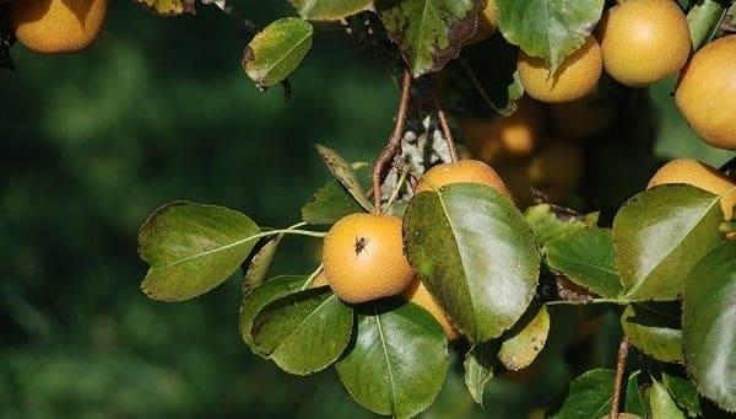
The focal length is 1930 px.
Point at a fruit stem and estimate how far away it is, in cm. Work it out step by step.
Location: (391, 141)
Edges: (375, 213), (410, 73)
Span in the image = sqrt((410 - 375)^2 + (213 - 73)^2) = 144 px
Real span: about 6.6 cm
Distance = focal length * real span / span in the image = 1930 * 6.6 / 144 = 88.5 cm
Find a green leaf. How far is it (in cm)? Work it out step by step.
Location: (472, 256)
Edges: (437, 191), (510, 326)
Span in the image = sqrt((510 - 437)^2 + (326 - 191)^2) = 153 px
Real span: about 6.7 cm
Distance = focal length * real span / span in the image = 1930 * 6.7 / 153 = 84.5 cm
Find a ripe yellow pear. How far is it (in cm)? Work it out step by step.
Location: (461, 176)
Edges: (422, 176), (499, 176)
Span in the image = 499 - 422 = 77 px
Real span: about 3.5 cm
Distance = focal length * real span / span in the image = 1930 * 3.5 / 77 = 87.7 cm
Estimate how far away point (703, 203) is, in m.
0.850
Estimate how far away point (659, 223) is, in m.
0.845
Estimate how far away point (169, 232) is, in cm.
90.7
